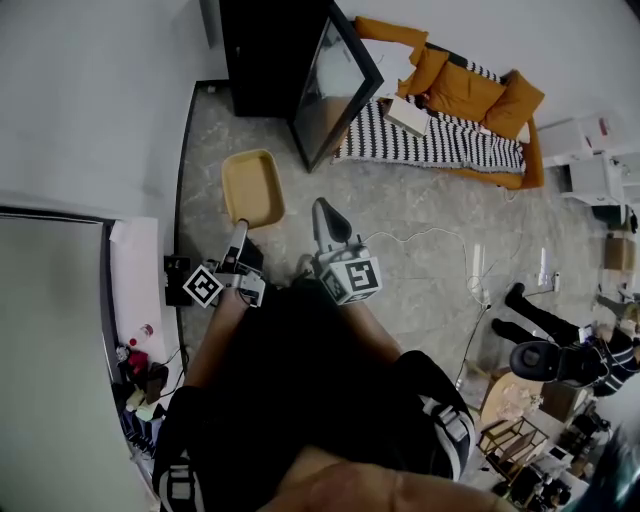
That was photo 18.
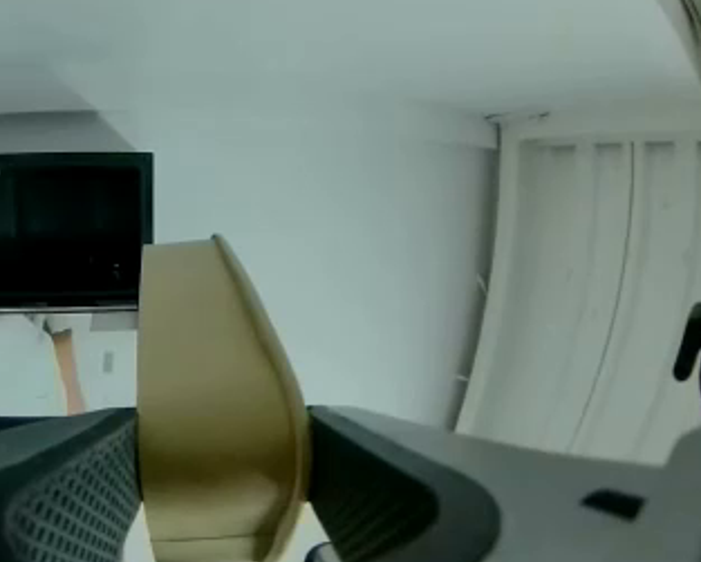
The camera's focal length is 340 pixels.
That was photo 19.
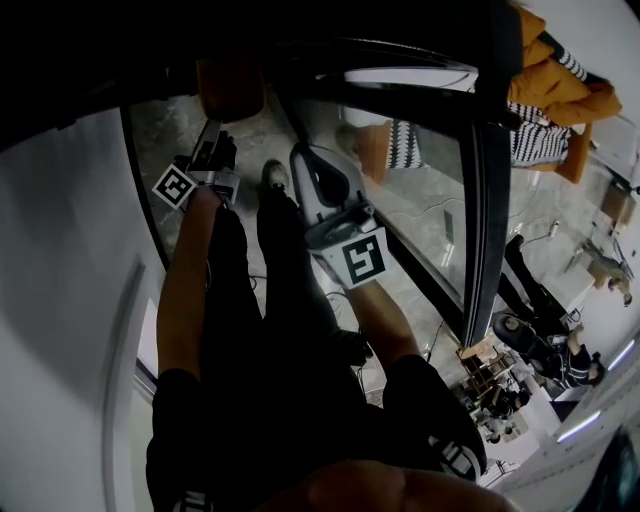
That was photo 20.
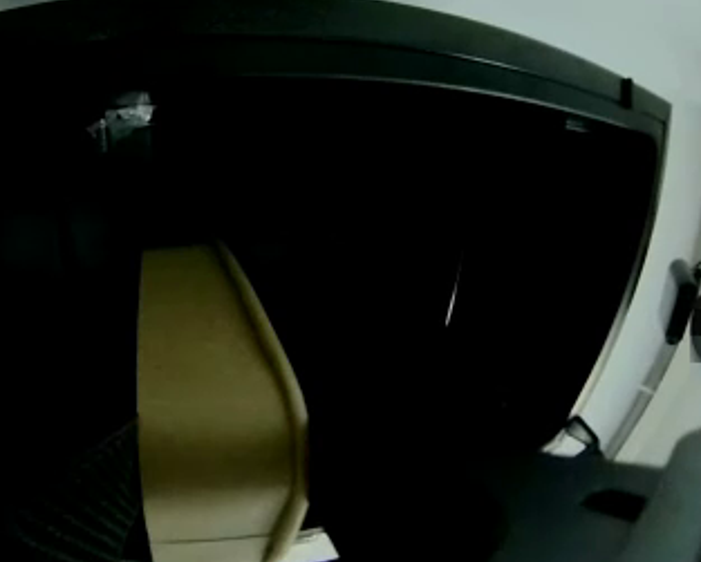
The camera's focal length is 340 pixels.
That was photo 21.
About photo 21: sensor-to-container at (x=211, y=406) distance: 9.2 centimetres
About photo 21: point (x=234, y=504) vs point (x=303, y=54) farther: Point (x=303, y=54)
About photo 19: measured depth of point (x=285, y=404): 9.6 centimetres
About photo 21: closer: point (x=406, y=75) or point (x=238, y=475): Point (x=238, y=475)
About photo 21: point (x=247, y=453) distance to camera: 8.7 centimetres
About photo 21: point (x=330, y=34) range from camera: 11.2 centimetres
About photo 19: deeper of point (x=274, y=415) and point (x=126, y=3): Point (x=126, y=3)
